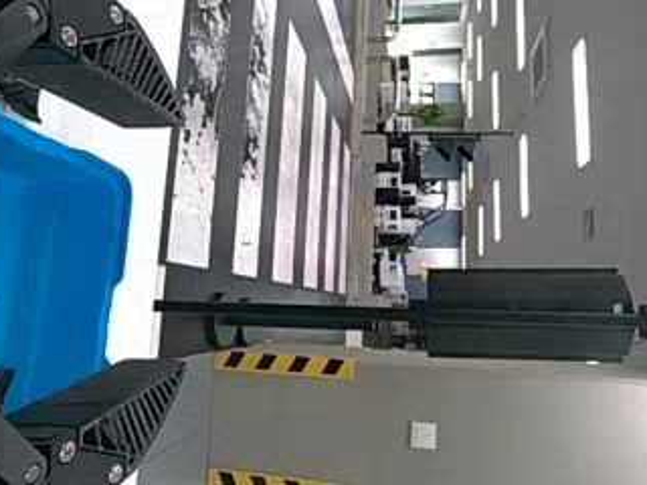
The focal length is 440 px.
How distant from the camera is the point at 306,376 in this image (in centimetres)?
237.2

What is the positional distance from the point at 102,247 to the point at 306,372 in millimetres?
2026

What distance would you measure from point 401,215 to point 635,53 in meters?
6.97

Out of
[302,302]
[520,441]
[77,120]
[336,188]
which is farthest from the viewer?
[336,188]

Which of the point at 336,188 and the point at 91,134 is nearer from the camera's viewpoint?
the point at 91,134

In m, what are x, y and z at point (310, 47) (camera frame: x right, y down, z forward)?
(-0.129, -1.978, 4.430)

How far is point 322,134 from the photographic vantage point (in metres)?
5.02

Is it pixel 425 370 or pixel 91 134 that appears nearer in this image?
pixel 91 134

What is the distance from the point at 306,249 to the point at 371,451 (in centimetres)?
240.8

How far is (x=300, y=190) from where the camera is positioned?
4.14 m

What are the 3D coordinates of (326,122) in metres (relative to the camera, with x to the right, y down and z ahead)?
(0.040, -1.418, 5.164)

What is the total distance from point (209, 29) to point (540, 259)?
4845 millimetres

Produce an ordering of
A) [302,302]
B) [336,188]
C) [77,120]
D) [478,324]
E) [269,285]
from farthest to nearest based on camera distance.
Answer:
[336,188] → [302,302] → [269,285] → [478,324] → [77,120]

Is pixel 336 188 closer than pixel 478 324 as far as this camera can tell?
No

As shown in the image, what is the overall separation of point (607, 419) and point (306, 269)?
113.38 inches

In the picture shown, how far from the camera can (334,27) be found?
5523 mm

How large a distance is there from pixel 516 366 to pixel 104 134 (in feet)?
7.74

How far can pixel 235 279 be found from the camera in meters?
2.79

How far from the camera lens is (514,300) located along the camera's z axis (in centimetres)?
155.7

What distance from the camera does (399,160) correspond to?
9568mm

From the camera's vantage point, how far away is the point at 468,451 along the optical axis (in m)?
2.15

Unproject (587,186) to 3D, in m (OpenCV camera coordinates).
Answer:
(2.560, -0.541, 4.124)

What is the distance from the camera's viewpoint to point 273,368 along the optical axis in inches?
94.98
